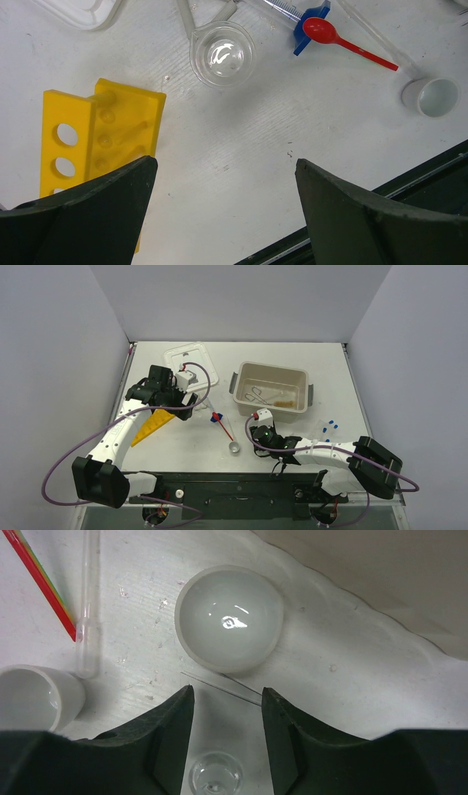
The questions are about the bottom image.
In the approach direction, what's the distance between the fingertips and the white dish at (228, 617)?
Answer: 0.048 meters
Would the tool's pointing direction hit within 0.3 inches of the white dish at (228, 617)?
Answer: no
